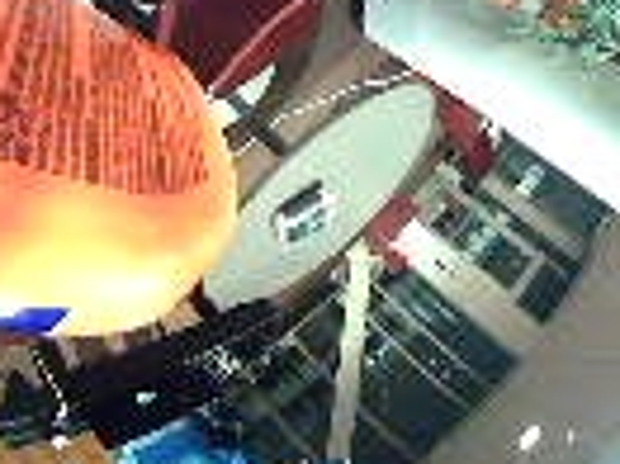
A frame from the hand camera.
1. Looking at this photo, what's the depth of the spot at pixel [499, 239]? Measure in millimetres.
5440mm
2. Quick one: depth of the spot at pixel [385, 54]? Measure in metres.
2.241m
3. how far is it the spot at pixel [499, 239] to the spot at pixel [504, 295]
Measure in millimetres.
883mm
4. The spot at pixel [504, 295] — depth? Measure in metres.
5.260m
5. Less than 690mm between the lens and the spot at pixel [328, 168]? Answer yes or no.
no
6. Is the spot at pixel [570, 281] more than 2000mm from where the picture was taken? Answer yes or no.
yes
